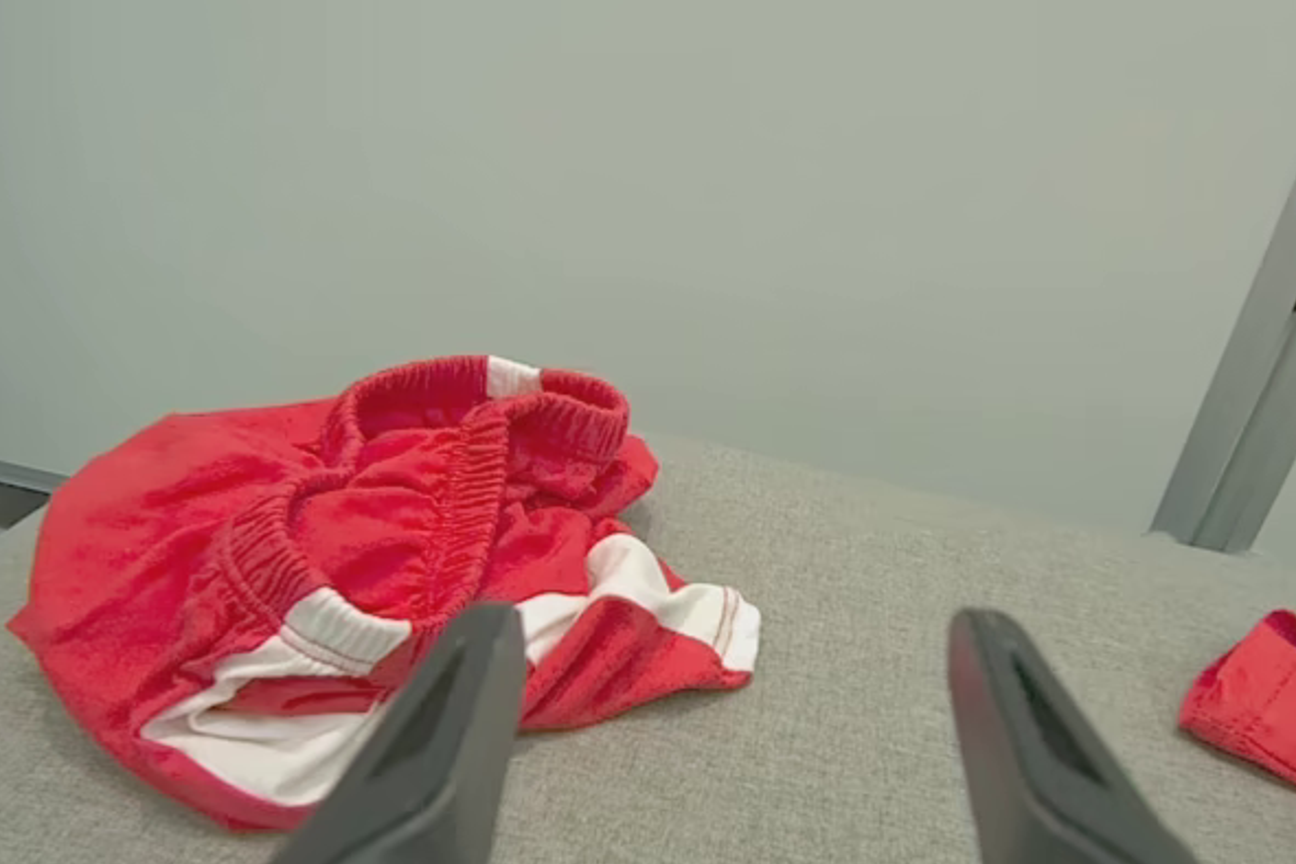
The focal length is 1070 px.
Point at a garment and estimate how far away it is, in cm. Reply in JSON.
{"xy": [268, 544], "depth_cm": 23.7}
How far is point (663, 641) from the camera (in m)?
0.29
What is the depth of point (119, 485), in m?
0.28
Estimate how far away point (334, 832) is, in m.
0.08
